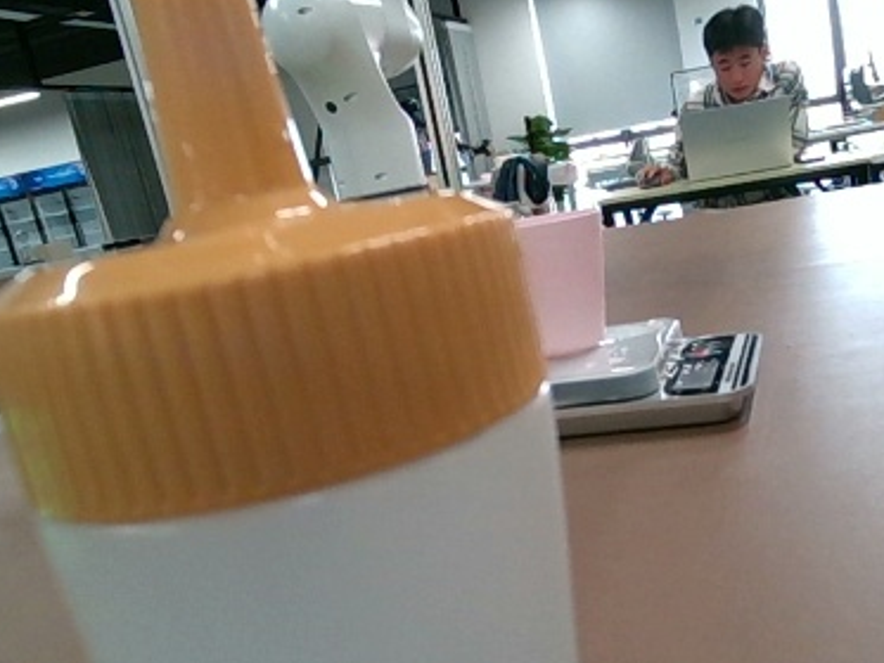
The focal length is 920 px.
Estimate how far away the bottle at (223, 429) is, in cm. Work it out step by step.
Actual size ~ 4.8 cm
Edge pixels: (22, 472), (541, 362)
Size in the image = sqrt((541 - 22)**2 + (472 - 362)**2) = 531 px
Distance from the camera = focal length * actual size / size in the image = 920 * 4.8 / 531 = 8.3 cm
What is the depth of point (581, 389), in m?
0.521
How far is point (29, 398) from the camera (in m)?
0.076
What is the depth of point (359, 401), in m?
0.075
